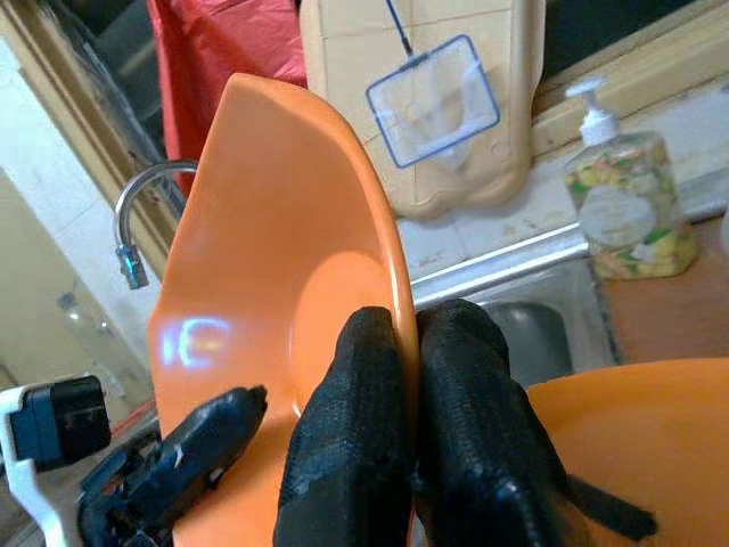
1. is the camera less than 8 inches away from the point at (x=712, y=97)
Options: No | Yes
No
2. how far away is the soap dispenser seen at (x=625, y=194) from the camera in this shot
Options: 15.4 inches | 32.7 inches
15.4 inches
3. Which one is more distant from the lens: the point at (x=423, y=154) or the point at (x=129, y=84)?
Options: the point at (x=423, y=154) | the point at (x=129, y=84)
the point at (x=129, y=84)
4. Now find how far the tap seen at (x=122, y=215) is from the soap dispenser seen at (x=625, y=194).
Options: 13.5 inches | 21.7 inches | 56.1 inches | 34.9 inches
21.7 inches
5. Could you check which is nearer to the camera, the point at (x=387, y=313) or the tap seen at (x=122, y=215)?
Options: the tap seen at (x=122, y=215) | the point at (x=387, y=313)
the point at (x=387, y=313)
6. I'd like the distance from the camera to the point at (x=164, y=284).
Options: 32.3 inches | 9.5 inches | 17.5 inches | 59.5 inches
9.5 inches
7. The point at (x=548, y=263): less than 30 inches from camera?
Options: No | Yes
Yes
